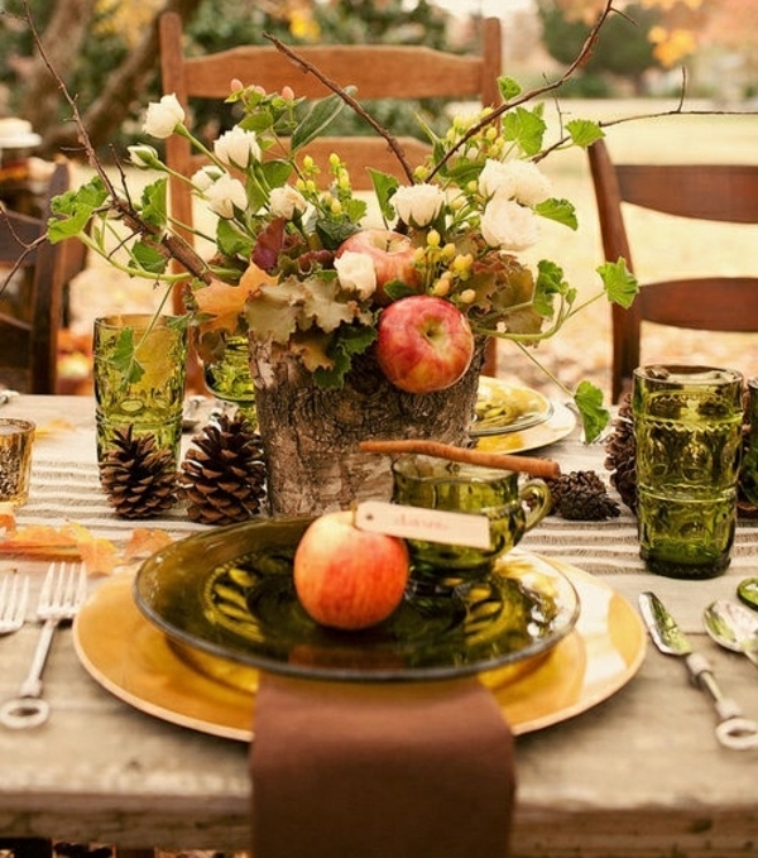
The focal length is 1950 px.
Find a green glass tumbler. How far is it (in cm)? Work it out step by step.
Location: (687, 466)
Edge pixels: (685, 365), (687, 578)
Apparent size = √((687 - 685)² + (578 - 365)²) = 213 px
Real size ≈ 14.5 cm
Distance = focal length · real size / apparent size = 1950 · 14.5 / 213 = 132.7 cm
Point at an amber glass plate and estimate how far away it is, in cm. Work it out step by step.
Location: (286, 641)
Edge pixels: (134, 592), (570, 629)
Apparent size = √((570 - 134)² + (629 - 592)²) = 438 px
Real size ≈ 25.8 cm
Distance = focal length · real size / apparent size = 1950 · 25.8 / 438 = 114.9 cm
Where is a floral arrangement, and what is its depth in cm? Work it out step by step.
Location: (332, 244)
Edge pixels: (54, 214), (625, 269)
Apparent size = √((625 - 54)² + (269 - 214)²) = 574 px
Real size ≈ 39.2 cm
Distance = focal length · real size / apparent size = 1950 · 39.2 / 574 = 133.2 cm
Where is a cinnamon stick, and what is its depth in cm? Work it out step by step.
Location: (465, 456)
Edge pixels: (361, 441), (559, 469)
Apparent size = √((559 - 361)² + (469 - 441)²) = 200 px
Real size ≈ 12.1 cm
Distance = focal length · real size / apparent size = 1950 · 12.1 / 200 = 118.0 cm
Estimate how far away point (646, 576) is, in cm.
133.8
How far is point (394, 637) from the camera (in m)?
1.12
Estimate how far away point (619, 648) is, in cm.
115.4
